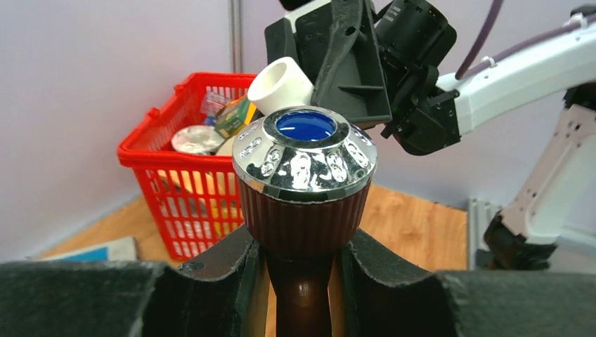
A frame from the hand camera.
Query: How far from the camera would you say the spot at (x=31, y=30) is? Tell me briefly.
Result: The distance from the camera to the spot at (x=31, y=30) is 46.7 centimeters.
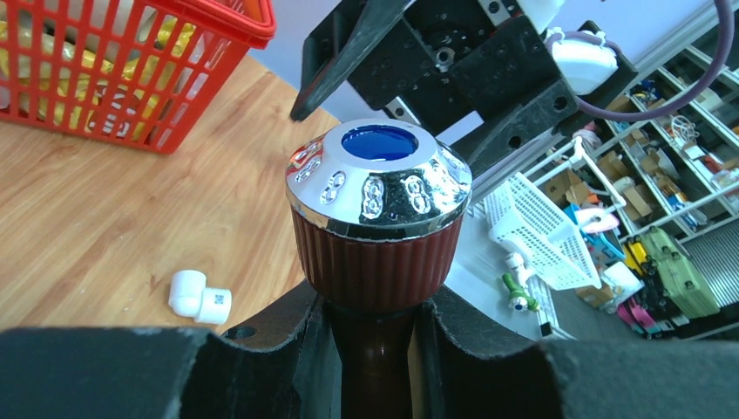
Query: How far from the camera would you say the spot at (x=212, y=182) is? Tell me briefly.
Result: The distance from the camera to the spot at (x=212, y=182) is 51.6 centimeters.
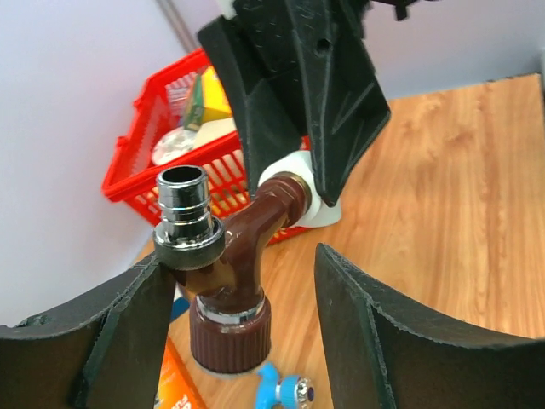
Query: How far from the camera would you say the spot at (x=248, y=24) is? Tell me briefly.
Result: The distance from the camera to the spot at (x=248, y=24) is 22.0 centimeters.
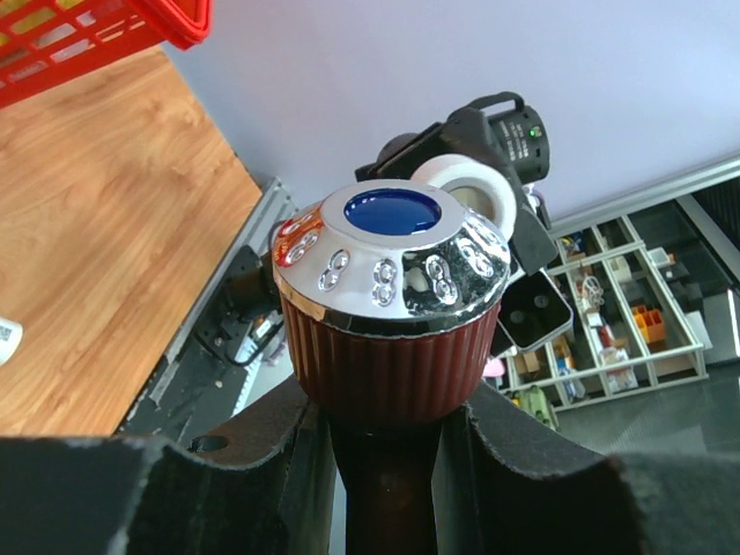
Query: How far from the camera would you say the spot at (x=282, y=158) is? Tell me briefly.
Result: The distance from the camera to the spot at (x=282, y=158) is 90.9 centimeters.
